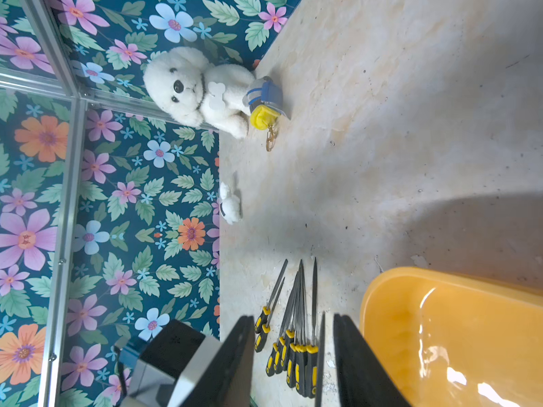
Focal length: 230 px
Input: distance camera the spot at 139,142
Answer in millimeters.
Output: approximately 790 millimeters
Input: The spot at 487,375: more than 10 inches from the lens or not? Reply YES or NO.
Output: NO
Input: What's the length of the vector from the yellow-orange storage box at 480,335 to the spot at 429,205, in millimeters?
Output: approximately 99 millimeters
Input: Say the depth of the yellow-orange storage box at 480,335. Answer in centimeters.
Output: approximately 16.2 centimeters
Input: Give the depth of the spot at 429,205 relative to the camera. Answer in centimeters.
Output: approximately 19.9 centimeters
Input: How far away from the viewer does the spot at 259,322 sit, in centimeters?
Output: approximately 46.3 centimeters
